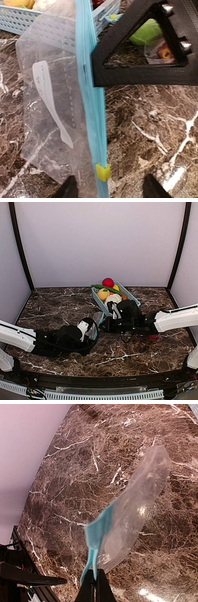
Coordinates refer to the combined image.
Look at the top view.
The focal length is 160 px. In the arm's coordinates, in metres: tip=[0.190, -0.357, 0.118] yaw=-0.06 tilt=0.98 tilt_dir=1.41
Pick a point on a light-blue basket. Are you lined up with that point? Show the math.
Light-blue basket: pixel (9, 18)
Where the gripper would land if lowered straight down: (107, 183)
Error right in the picture ≈ -0.202 m
Error up in the picture ≈ 0.280 m
Picture right, in the arm's axes = (cos(yaw), sin(yaw)) = (cos(-0.06), sin(-0.06)) = (0.998, -0.060)
Picture up, in the arm's axes = (-sin(yaw), cos(yaw)) = (0.060, 0.998)
Move = error right × picture right + error up × picture up = -0.202 × (0.998, -0.060) + 0.280 × (0.060, 0.998) = (-0.185, 0.292) m
Target = tip + move = (0.190, -0.357) + (-0.185, 0.292) = (0.005, -0.065) m
Length of the move = √((-0.185)² + 0.292²) = 0.346 m
Lined up (within 0.02 m)? 0.346 ≥ 0.02, so no
